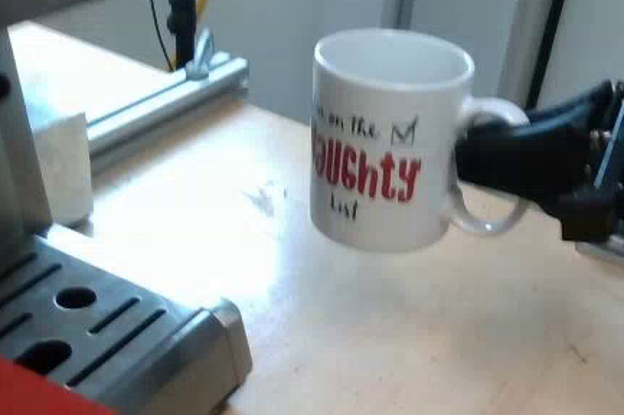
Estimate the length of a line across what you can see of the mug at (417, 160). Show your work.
True span: about 11.6 cm
Edges: (417, 33), (417, 250)
Span in the image = 250 - 33 = 217 px
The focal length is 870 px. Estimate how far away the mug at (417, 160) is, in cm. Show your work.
Depth = focal length * true span / span in the image = 870 * 11.6 / 217 = 46.5 cm
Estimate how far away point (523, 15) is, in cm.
140.3
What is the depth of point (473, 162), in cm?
43.4
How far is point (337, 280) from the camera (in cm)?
57.4
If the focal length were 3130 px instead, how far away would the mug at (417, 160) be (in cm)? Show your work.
Depth = focal length * true span / span in the image = 3130 * 11.6 / 217 = 167.3 cm
